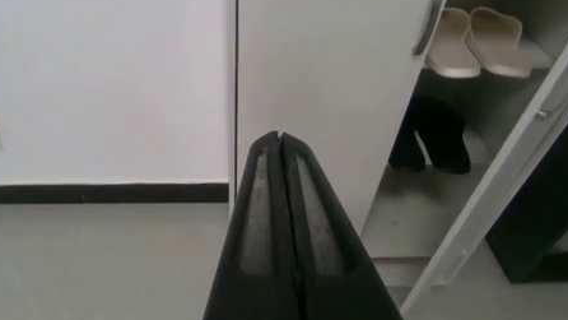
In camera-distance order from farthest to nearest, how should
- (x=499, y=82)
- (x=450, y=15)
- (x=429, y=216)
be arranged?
(x=429, y=216) → (x=499, y=82) → (x=450, y=15)

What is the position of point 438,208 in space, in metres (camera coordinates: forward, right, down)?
(1.127, 0.400, 0.127)

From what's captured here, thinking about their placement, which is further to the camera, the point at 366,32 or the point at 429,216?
the point at 429,216

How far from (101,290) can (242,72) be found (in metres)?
0.76

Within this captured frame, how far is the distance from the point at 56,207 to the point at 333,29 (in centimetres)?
100.5

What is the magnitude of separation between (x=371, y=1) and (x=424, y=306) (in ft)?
2.77

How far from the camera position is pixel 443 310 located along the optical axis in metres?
1.11

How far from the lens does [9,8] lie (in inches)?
31.01

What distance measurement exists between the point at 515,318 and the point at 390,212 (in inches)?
16.57

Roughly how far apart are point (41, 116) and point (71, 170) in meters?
0.19

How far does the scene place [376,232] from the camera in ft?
3.46

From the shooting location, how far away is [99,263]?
1.07m

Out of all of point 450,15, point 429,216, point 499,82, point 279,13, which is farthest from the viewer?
point 429,216

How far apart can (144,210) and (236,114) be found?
2.272ft

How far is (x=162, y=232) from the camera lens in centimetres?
115.7

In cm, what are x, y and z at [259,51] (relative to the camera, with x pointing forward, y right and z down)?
(56.6, -3.5, -14.7)

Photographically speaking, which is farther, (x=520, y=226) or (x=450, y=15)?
(x=520, y=226)

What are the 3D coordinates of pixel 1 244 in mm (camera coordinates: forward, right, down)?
(1078, -782, 233)

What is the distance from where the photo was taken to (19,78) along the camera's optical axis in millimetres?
895

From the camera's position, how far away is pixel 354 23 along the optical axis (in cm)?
56.2

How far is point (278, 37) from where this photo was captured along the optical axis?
0.56m

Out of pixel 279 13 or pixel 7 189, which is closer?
pixel 279 13

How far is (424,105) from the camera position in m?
1.00
